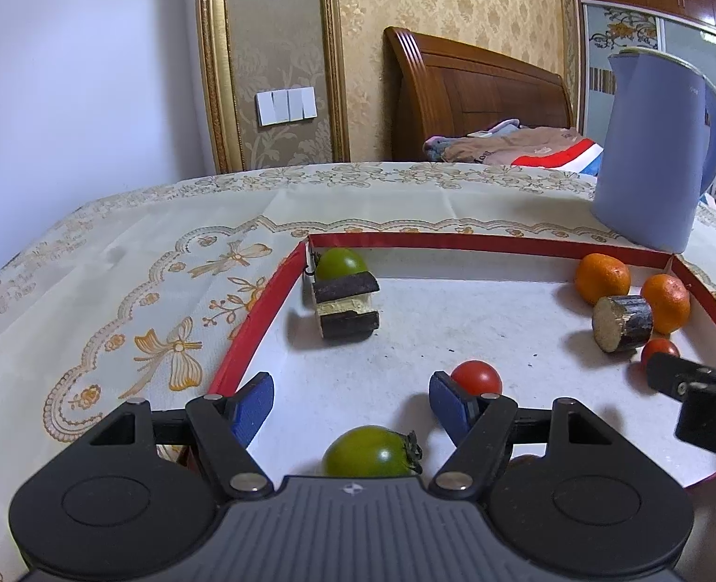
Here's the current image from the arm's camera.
**Question:** For this photo, is the spot at pixel 342,407 or the spot at pixel 113,448 closer to the camera?
**Answer:** the spot at pixel 113,448

**Question:** What is the depth value of the spot at pixel 416,413 in centimetres?
**Answer:** 16.1 cm

**Question:** Depth reading at the spot at pixel 493,416 in centimetres?
**Answer:** 8.6 cm

